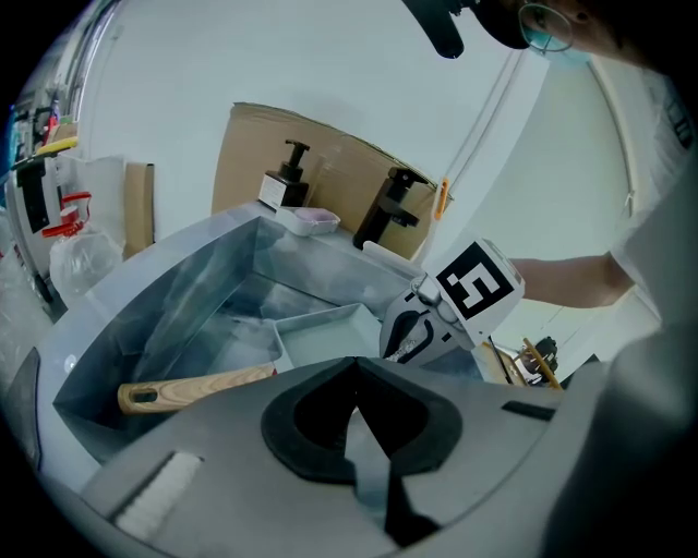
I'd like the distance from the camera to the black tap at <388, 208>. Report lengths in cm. 22.2 centimeters
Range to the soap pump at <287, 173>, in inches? 10.5 inches
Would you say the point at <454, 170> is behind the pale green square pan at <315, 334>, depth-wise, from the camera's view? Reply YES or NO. YES
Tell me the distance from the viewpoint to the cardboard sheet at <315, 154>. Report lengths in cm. 32.2 centimeters
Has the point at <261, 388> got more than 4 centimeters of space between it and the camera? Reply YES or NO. YES
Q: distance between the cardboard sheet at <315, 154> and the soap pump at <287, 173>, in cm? 11.1 centimeters
